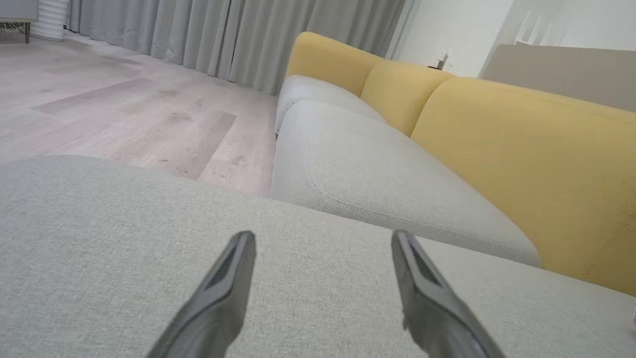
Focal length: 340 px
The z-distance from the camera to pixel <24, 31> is 2.53 m.
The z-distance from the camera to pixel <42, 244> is 0.24 m.
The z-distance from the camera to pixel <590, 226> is 0.69 m.
